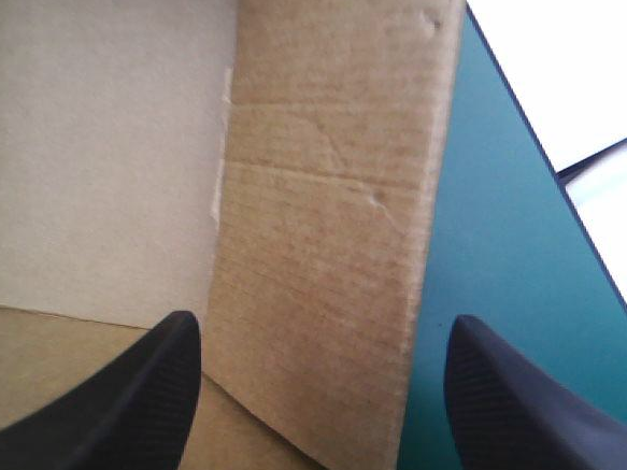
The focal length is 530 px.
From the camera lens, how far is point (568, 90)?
23.0 centimetres

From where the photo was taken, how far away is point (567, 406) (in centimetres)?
8.3

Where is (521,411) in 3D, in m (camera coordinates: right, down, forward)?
(0.032, 0.027, 0.084)

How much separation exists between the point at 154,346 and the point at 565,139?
20.2 cm

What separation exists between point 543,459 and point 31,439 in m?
0.069

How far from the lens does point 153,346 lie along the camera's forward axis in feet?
0.329

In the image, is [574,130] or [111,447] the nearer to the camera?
[111,447]

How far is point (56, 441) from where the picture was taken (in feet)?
0.234

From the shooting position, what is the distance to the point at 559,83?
9.07 inches

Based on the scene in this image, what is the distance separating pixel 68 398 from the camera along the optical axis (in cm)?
8.3

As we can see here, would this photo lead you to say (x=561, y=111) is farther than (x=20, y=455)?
Yes

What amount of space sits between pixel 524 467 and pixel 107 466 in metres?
0.060

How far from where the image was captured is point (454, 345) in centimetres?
11.4

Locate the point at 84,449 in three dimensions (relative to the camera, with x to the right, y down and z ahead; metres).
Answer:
(-0.029, 0.027, 0.069)

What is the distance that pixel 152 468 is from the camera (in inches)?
3.75

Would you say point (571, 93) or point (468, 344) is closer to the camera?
point (468, 344)

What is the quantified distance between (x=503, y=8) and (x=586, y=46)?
0.129 feet

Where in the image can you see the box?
(318, 247)
